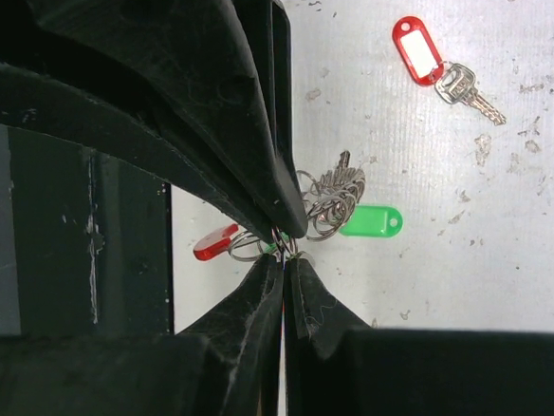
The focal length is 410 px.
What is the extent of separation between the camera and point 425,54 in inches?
10.92

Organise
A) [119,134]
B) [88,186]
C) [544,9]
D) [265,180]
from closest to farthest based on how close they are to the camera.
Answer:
[119,134]
[265,180]
[544,9]
[88,186]

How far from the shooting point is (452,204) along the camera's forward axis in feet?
0.94

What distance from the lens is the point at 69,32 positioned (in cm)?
6.2

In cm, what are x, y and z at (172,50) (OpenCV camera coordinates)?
(-1.8, -2.8, 7.3)

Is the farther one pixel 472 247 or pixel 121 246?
pixel 121 246

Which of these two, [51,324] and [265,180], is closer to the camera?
[265,180]

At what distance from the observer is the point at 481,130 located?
27.8cm

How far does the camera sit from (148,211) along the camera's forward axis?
12.84 inches

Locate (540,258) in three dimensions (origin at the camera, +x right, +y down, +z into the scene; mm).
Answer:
(184, 35, 279)

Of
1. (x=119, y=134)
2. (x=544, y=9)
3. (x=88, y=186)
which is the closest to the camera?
(x=119, y=134)

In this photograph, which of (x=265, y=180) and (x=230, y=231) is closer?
(x=265, y=180)

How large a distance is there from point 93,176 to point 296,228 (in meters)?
0.24

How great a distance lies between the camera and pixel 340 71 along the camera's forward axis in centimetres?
29.1

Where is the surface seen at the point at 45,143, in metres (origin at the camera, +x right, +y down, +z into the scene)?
(-0.186, -0.051, 0.335)

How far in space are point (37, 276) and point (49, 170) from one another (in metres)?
0.09

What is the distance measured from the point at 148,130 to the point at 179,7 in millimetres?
36

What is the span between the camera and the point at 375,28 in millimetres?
284

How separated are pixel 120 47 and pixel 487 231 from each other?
0.28 meters

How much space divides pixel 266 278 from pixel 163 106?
51 mm

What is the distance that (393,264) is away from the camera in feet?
0.97

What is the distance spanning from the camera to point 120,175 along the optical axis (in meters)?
0.33
